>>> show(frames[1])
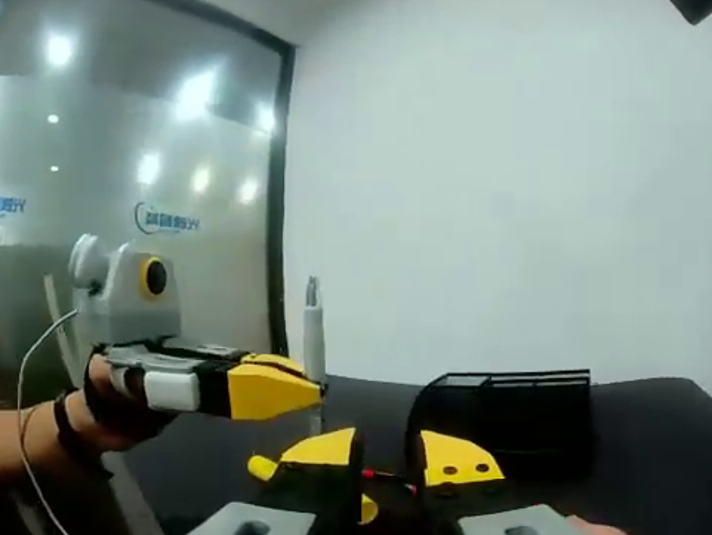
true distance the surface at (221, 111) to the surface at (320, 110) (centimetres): 40.5
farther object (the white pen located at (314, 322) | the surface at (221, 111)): surface at (221, 111)
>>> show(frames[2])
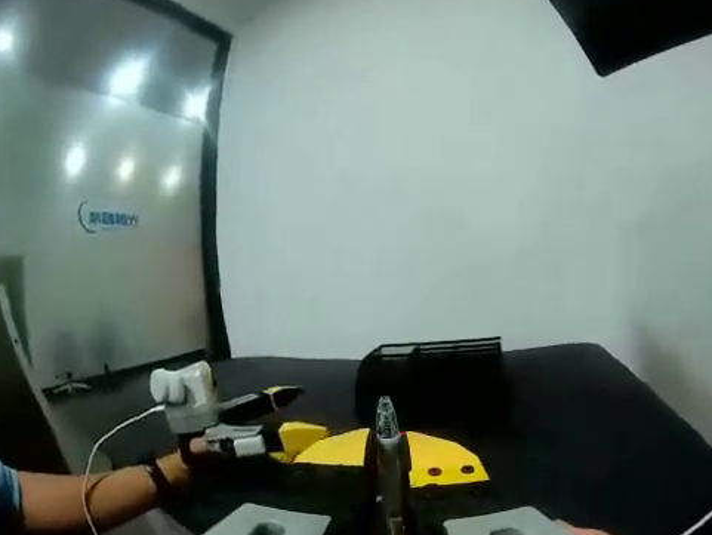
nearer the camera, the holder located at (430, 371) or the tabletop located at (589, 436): tabletop
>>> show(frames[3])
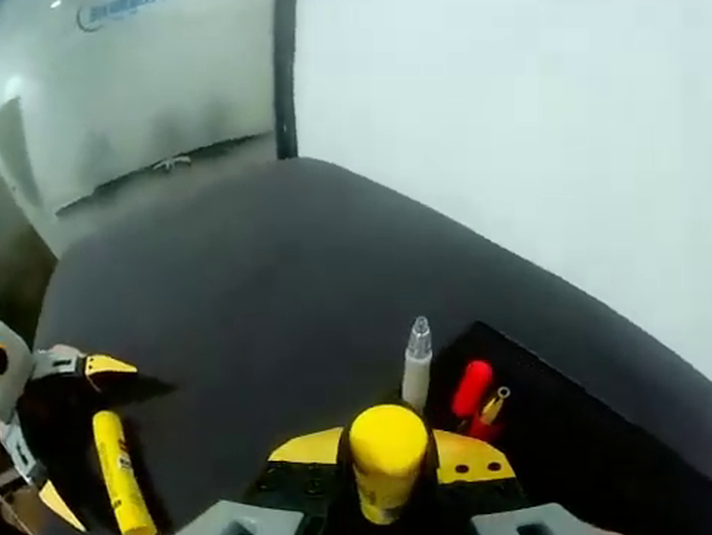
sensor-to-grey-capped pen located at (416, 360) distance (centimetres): 12.0
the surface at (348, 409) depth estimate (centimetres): 23.0
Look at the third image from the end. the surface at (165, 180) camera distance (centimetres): 89.1
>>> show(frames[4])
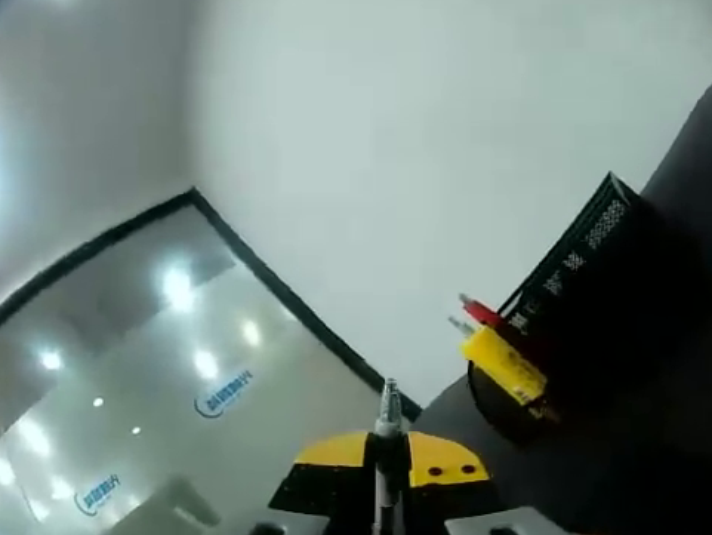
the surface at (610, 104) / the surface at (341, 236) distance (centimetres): 76.0
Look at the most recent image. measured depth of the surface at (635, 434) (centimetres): 10.6
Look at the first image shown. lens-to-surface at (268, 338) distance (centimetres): 115.9
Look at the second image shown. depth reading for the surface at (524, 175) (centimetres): 69.3
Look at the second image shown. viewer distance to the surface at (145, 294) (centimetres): 90.6
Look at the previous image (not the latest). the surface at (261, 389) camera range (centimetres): 24.6
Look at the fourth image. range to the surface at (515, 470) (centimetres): 20.8
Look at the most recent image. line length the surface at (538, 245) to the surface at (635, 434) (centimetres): 50.3
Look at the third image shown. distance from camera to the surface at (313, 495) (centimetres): 6.1
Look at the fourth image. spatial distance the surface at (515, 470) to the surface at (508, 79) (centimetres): 58.7
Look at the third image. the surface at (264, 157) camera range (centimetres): 86.9
